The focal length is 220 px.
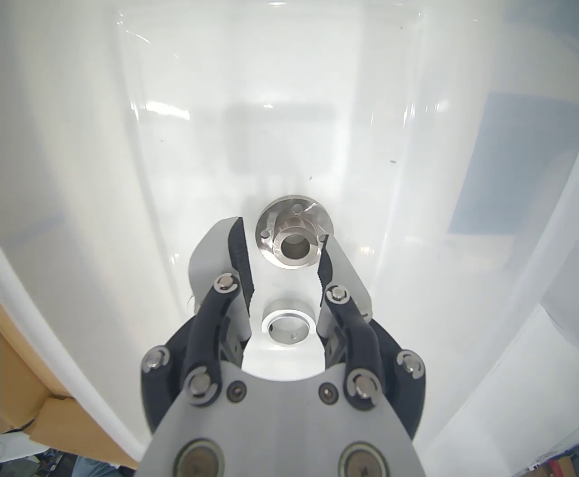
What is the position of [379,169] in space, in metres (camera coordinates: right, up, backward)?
(0.064, 0.048, -0.141)

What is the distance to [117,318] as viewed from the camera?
0.21 metres

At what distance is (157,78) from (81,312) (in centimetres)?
19.6

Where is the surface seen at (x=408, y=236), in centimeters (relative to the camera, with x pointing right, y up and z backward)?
(9.6, 0.4, -16.2)

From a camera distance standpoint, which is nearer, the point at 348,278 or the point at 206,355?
the point at 206,355

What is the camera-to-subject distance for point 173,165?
0.472 ft

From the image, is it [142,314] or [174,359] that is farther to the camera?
[142,314]

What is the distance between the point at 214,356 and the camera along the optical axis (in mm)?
66

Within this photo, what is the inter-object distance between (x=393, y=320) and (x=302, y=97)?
0.20 metres

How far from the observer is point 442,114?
4.90 inches

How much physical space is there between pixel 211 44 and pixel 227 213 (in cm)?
9.9

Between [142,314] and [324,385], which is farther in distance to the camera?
[142,314]

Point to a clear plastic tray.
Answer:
[136, 136]

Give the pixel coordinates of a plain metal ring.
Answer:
(288, 322)

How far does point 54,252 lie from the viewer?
0.15m

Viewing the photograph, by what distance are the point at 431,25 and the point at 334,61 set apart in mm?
55

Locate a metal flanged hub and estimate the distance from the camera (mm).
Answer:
[294, 239], 144 mm

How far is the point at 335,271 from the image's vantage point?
0.343 feet

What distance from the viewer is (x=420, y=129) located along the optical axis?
12.9 centimetres

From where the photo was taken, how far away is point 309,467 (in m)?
0.04
